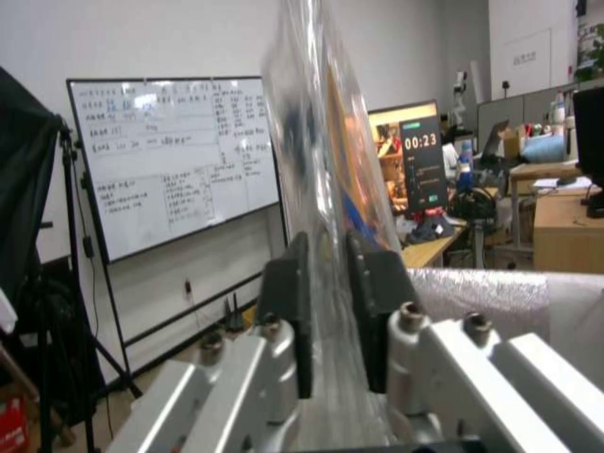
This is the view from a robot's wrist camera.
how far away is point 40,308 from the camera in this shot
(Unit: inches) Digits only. 50.7
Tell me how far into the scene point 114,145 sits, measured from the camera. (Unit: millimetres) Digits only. 1844
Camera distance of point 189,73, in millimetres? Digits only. 2159
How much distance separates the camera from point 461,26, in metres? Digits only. 4.444
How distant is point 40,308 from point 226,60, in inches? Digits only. 66.4
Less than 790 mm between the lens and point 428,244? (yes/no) No
